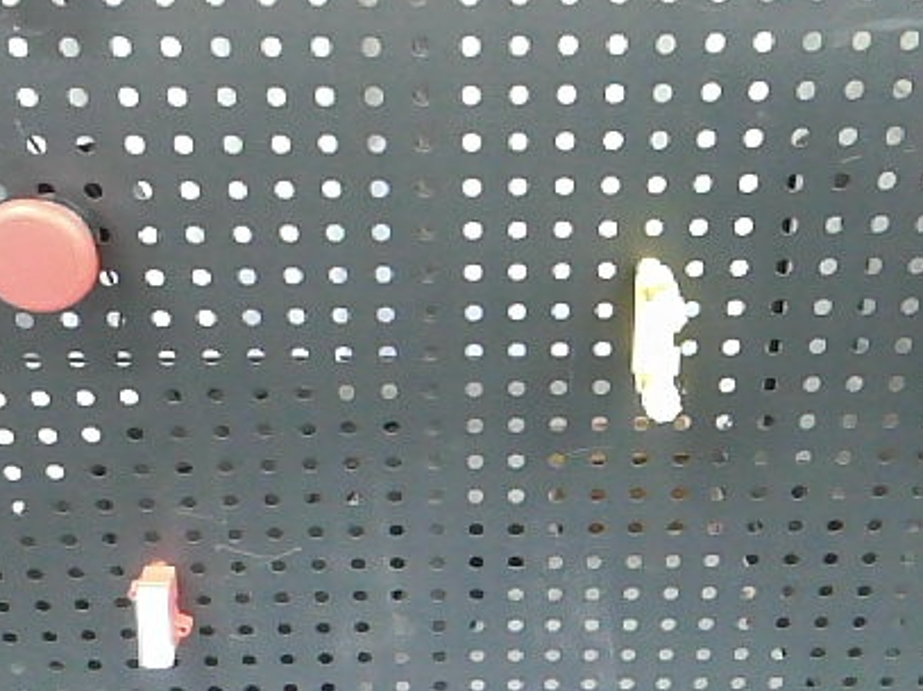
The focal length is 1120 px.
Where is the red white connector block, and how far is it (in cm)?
(162, 621), 43.7 cm
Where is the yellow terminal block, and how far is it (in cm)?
(656, 356), 36.7 cm
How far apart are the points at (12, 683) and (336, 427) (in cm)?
18.8
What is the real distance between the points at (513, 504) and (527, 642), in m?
0.07
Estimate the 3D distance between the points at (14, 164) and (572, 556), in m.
0.25
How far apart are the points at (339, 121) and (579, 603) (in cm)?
21.6
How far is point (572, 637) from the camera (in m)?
0.47
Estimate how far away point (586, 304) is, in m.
0.40
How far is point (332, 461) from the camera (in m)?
0.43
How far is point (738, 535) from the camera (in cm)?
44.4
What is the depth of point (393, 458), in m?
0.43
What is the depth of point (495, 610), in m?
0.46
